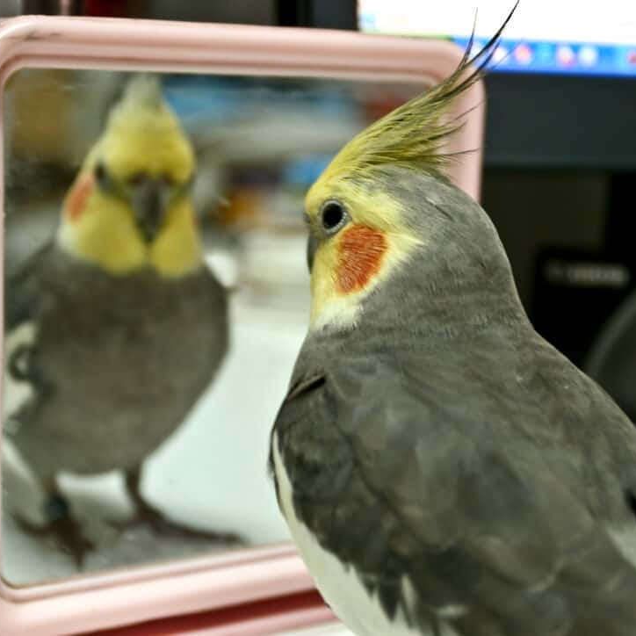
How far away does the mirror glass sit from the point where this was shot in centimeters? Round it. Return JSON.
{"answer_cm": 36}
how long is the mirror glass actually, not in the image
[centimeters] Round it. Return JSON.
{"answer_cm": 14}
